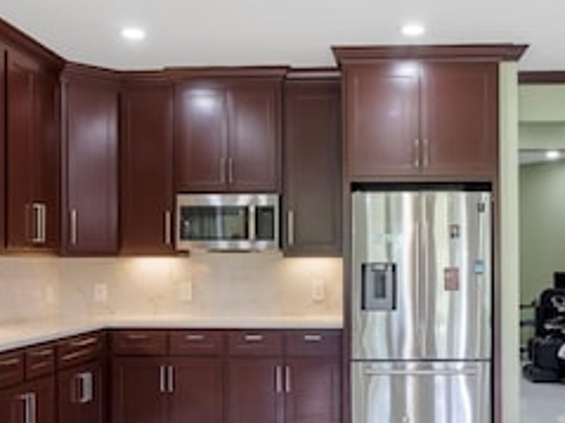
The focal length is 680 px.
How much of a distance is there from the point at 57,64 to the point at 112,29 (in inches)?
32.8

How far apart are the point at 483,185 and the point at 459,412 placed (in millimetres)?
1490

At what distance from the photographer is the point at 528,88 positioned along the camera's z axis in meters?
5.10

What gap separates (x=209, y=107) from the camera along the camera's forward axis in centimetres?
514

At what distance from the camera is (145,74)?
207 inches

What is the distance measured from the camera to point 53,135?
195 inches

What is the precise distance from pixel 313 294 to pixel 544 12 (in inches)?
99.1

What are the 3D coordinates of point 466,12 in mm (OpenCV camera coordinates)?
(1048, -1092, 3854)

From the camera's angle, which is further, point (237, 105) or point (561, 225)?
point (561, 225)

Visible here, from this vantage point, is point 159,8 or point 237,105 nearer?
point 159,8

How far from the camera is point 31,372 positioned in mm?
3854

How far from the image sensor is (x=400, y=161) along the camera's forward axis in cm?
445

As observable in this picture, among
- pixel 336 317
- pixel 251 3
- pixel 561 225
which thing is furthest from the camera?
pixel 561 225

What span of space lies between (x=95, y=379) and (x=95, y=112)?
1.90 metres

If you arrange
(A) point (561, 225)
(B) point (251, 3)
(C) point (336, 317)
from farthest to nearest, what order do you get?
(A) point (561, 225)
(C) point (336, 317)
(B) point (251, 3)

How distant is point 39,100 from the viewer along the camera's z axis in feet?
15.8

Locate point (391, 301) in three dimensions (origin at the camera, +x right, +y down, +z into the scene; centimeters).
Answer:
(71, 58, 428)

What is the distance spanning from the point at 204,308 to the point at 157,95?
1.61 meters

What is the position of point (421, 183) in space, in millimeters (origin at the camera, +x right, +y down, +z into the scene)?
(943, -176, 4493)

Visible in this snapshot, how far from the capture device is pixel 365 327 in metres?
4.30

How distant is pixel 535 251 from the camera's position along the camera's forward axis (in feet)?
29.0

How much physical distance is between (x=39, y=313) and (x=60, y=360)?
1027mm

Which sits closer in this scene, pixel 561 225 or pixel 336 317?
pixel 336 317
